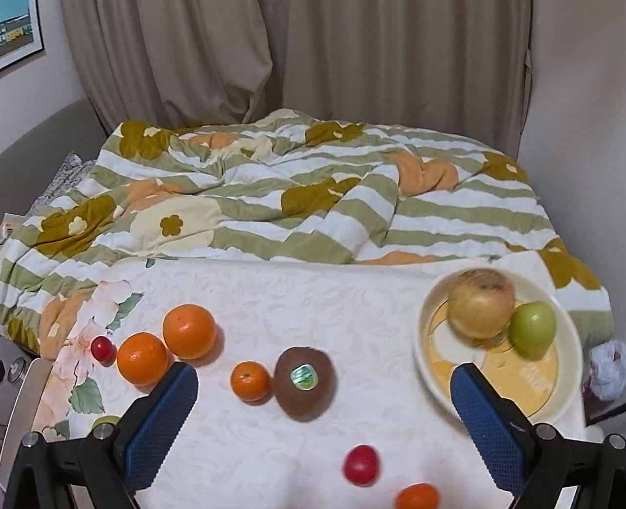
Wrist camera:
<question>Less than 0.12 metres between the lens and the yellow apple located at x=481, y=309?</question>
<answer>No</answer>
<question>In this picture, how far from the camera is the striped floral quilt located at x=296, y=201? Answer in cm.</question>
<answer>75</answer>
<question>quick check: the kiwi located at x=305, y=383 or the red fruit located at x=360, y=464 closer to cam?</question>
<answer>red fruit</answer>
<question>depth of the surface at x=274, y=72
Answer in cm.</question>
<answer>116</answer>
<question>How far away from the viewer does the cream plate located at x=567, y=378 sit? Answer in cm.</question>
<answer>21</answer>
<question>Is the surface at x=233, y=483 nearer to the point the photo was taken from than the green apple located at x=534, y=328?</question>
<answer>Yes</answer>
